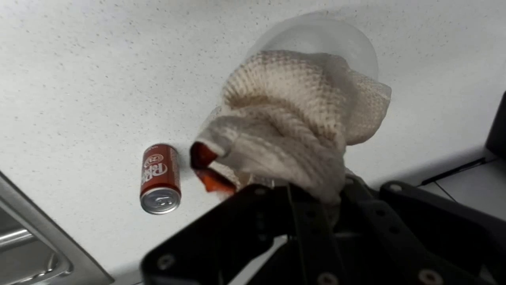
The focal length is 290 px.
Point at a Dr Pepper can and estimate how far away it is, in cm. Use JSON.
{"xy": [160, 178], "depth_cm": 40.3}
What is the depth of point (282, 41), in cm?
40.8
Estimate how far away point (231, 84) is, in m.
0.157
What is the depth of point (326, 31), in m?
0.391
